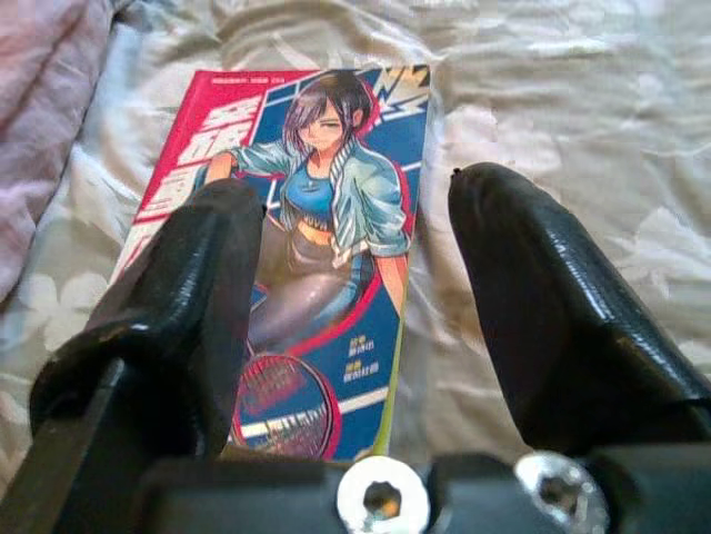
How far is it from the book at [317, 245] over to pixel [472, 197]? A rough figure will do. It comes to 12cm.
Looking at this photo, what's the depth of the book at [317, 245]? A rough figure will do. Around 21cm.
I'd like the distance from the camera to pixel [472, 197]. A rough figure will do. It's roughly 9cm from the lens.
I want the one farther from the camera, pixel [673, 260] or pixel [257, 81]. Pixel [257, 81] lies farther out.
From the camera, how far is pixel [396, 168]? A rough figure will do. Roughly 22cm.
Quick one: depth of pixel [419, 365]? A rough figure will do. Close to 19cm.
How far into the scene is pixel [546, 138], counting from the camera? A rough figure will do. Roughly 23cm from the viewpoint.
